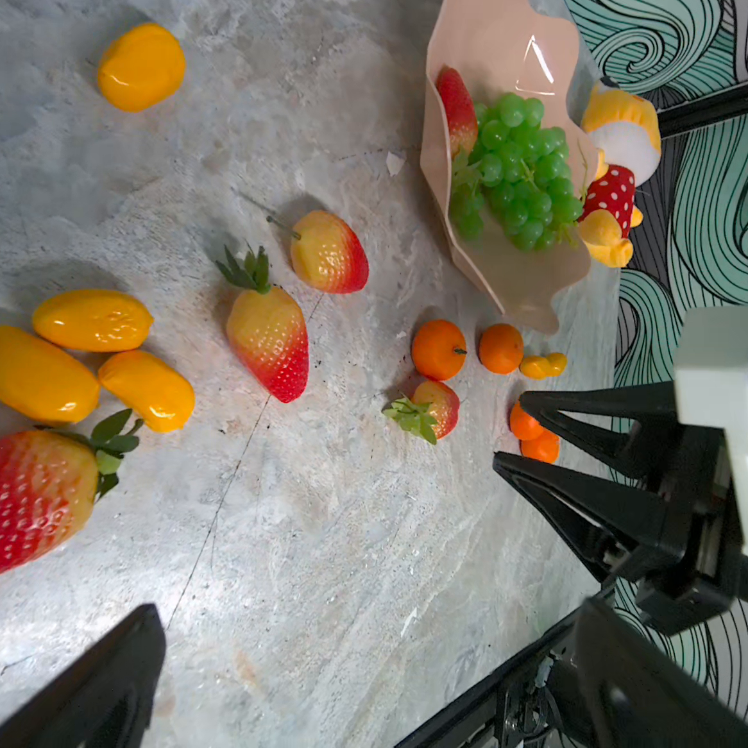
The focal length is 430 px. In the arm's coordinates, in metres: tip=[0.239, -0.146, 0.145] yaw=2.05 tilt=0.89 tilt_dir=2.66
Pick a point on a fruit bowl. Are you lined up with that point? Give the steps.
Fruit bowl: at (510, 49)
Spot straight below the gripper: (142, 496)
Error right in the image ≈ 0.263 m
Error up in the image ≈ 0.293 m
Image right, in the arm's axes = (cos(yaw), sin(yaw)) = (cos(2.05), sin(2.05)) = (-0.461, 0.887)
Image up, in the arm's axes = (-sin(yaw), cos(yaw)) = (-0.887, -0.461)
Move = error right × image right + error up × image up = 0.263 × (-0.461, 0.887) + 0.293 × (-0.887, -0.461) = (-0.381, 0.098) m
Goal = tip + move = (0.239, -0.146) + (-0.381, 0.098) = (-0.142, -0.048) m
Distance to move = √((-0.381)² + 0.098²) = 0.393 m
Lined up (within 0.02 m)? 0.393 ≥ 0.02, so no
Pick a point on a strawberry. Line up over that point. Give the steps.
Strawberry: at (267, 332)
Spot straight below the gripper: (142, 496)
Error right in the image ≈ 0.044 m
Error up in the image ≈ 0.068 m
Image right, in the arm's axes = (cos(yaw), sin(yaw)) = (cos(2.05), sin(2.05)) = (-0.461, 0.887)
Image up, in the arm's axes = (-sin(yaw), cos(yaw)) = (-0.887, -0.461)
Move = error right × image right + error up × image up = 0.044 × (-0.461, 0.887) + 0.068 × (-0.887, -0.461) = (-0.081, 0.008) m
Goal = tip + move = (0.239, -0.146) + (-0.081, 0.008) = (0.158, -0.138) m
Distance to move = √((-0.081)² + 0.008²) = 0.081 m
Already lined up (within 0.02 m)? 0.081 ≥ 0.02, so no
